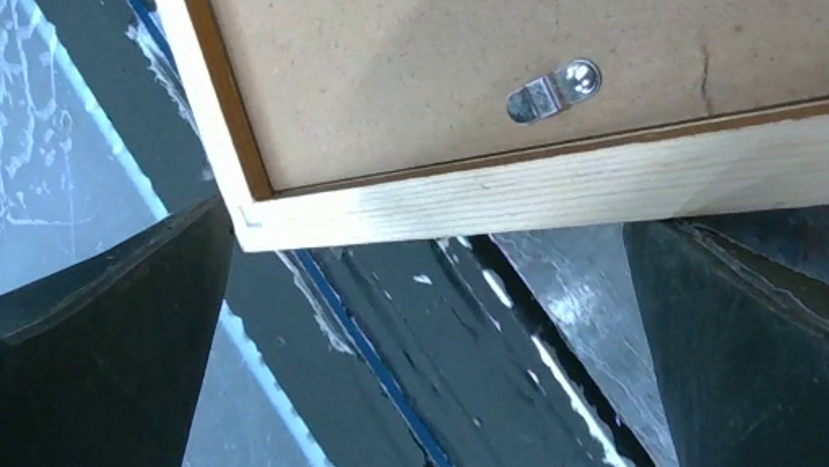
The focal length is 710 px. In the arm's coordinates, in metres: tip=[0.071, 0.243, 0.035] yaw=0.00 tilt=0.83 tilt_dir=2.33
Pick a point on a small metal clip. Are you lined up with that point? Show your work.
Small metal clip: at (568, 85)
Spot straight below the gripper: (454, 196)
Gap right in the picture ≈ 0.022 m
Gap up in the picture ≈ 0.027 m
Picture right, in the arm's axes = (cos(yaw), sin(yaw)) = (cos(0.00), sin(0.00)) = (1.000, 0.000)
Picture up, in the arm's axes = (-sin(yaw), cos(yaw)) = (0.000, 1.000)
Move = gap right × picture right + gap up × picture up = 0.022 × (1.000, 0.000) + 0.027 × (0.000, 1.000) = (0.022, 0.027) m
New position = tip + move = (0.071, 0.243) + (0.022, 0.027) = (0.093, 0.270) m
Distance to move = √(0.022² + 0.027²) = 0.035 m
Lined up (within 0.02 m)? 0.035 ≥ 0.02, so no
